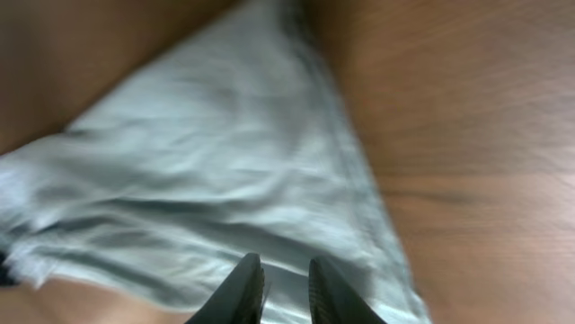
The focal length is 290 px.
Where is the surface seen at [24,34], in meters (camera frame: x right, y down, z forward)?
(-0.119, -0.058, 0.132)

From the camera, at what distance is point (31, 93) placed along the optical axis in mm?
155

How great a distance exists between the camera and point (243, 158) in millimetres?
135

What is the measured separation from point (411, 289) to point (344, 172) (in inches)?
3.25

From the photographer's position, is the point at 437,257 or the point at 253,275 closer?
the point at 253,275

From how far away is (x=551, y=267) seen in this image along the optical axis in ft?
0.394

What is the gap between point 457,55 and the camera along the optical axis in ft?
0.282

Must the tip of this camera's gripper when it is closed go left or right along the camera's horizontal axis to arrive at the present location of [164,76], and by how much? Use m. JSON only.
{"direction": "left", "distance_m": 0.051}

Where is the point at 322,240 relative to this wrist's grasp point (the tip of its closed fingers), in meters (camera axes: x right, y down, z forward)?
(0.020, 0.007, 0.058)

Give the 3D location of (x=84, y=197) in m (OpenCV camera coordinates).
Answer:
(-0.140, 0.025, 0.202)

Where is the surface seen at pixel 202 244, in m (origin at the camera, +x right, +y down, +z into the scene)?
(-0.053, 0.054, 0.188)

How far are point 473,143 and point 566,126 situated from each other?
2.5 cm

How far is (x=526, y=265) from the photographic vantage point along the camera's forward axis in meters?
0.124

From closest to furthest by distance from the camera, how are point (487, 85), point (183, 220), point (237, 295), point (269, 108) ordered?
point (237, 295), point (487, 85), point (269, 108), point (183, 220)

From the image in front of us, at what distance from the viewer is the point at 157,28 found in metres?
0.110

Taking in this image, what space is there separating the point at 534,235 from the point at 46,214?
0.314 metres

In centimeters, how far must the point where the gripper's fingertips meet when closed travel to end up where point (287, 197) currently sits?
5.0

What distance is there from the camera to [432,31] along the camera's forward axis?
0.085m

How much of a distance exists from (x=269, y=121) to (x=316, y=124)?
0.019 m

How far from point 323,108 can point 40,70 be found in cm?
14.2

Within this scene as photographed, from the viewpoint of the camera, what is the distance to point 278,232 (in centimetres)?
16.0

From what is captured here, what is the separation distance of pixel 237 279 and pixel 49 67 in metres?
0.143

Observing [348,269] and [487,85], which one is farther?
[348,269]

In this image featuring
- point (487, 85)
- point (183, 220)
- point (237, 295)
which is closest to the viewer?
point (237, 295)

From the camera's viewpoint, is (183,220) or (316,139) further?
(183,220)

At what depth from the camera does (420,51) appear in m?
0.089

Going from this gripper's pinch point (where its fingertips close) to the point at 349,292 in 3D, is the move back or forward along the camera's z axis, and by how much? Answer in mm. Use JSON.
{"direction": "back", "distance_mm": 28}
